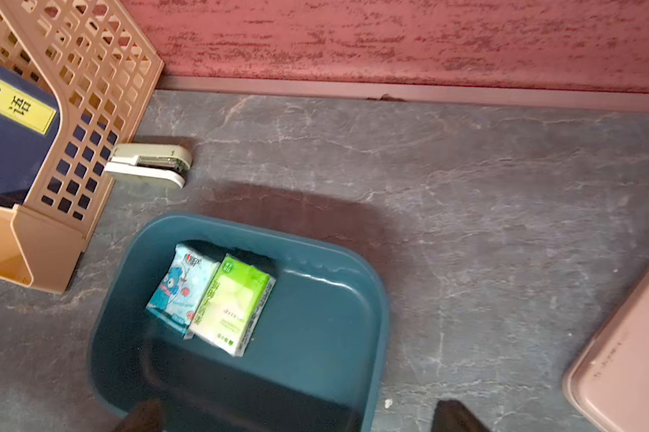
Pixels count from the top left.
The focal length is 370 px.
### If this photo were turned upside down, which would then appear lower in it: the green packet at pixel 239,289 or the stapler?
the stapler

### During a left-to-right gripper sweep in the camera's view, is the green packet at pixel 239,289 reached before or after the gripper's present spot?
before

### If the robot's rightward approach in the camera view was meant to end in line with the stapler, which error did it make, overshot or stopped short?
overshot

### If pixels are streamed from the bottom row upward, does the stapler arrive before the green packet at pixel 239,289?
no

